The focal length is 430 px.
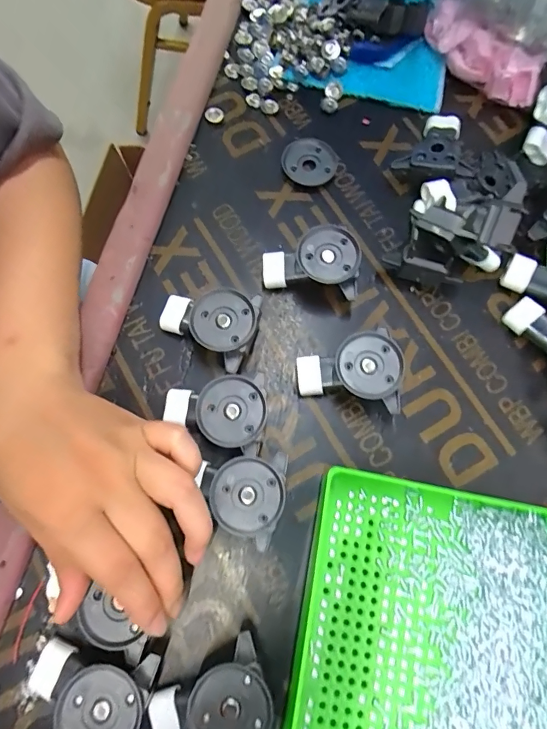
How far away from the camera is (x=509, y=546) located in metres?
0.253

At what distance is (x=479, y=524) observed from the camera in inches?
10.11

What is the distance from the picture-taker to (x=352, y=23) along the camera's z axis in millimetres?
354

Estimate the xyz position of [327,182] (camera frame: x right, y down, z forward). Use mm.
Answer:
(42, -141, 331)

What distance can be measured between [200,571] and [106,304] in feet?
0.609

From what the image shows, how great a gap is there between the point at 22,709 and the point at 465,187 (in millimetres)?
434

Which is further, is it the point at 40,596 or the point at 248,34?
the point at 248,34

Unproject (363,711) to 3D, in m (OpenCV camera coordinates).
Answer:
(0.049, 0.189, 0.232)

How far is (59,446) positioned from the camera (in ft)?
0.686

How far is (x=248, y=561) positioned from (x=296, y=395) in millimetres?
109

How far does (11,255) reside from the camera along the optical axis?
28.0 cm

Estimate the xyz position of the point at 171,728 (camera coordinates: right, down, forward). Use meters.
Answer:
(-0.055, 0.195, 0.228)

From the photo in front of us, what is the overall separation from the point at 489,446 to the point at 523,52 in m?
0.322

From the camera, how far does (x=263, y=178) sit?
1.096ft

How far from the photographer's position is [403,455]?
285 mm

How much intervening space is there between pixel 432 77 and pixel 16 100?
324 millimetres

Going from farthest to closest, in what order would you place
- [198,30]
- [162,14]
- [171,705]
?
[162,14] → [198,30] → [171,705]

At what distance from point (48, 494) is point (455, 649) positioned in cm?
23.2

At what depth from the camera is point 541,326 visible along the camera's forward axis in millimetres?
296

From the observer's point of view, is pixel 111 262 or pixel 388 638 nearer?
pixel 388 638

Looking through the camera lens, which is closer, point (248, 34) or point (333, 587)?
point (333, 587)

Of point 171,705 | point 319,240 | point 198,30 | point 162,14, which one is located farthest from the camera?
point 162,14

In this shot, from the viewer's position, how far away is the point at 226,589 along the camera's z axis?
0.846ft
